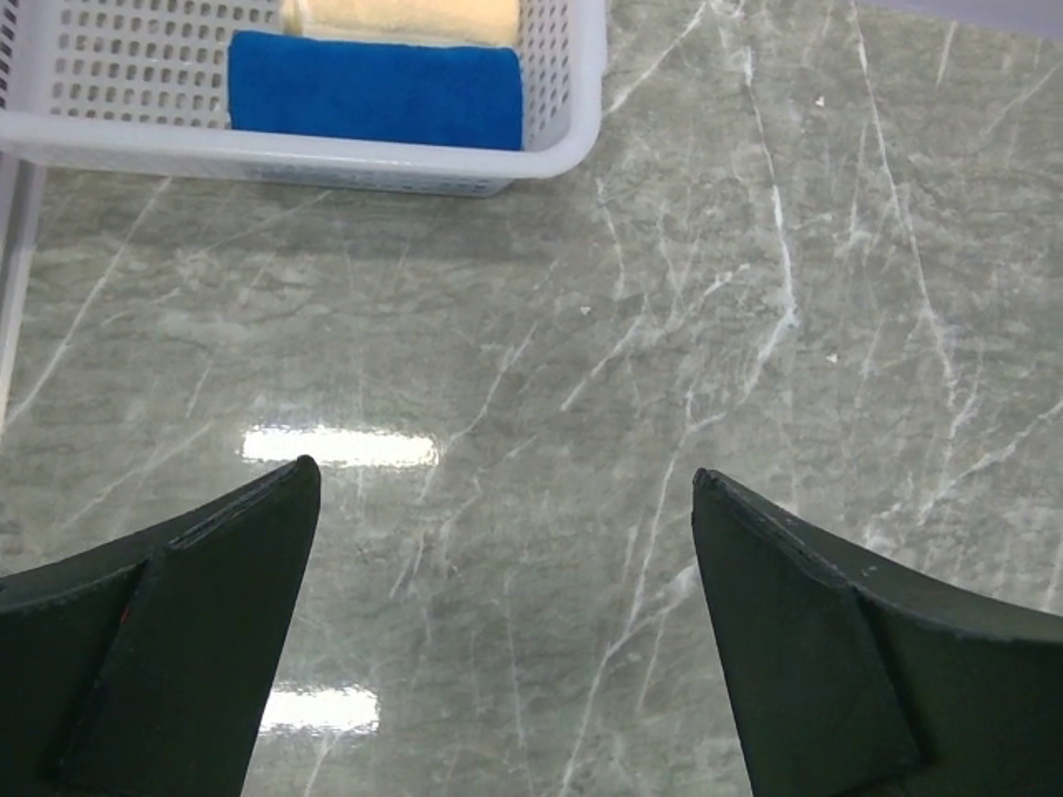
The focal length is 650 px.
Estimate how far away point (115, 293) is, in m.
0.37
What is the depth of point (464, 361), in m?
0.40
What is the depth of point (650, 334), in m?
0.42
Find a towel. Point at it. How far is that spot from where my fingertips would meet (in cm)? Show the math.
Where the fingertips would meet: at (503, 480), depth ≈ 14.9 cm
Towel: at (301, 87), depth ≈ 33.5 cm
Ahead = object depth - fingertip depth = 33.5 - 14.9 = 18.6 cm
Right of the fingertips ≈ -11.2 cm
Down from the fingertips ≈ -18.2 cm
Straight-line distance = √(ahead² + right² + down²) = √(18.6² + (-11.2)² + (-18.2)²) = 28.3 cm
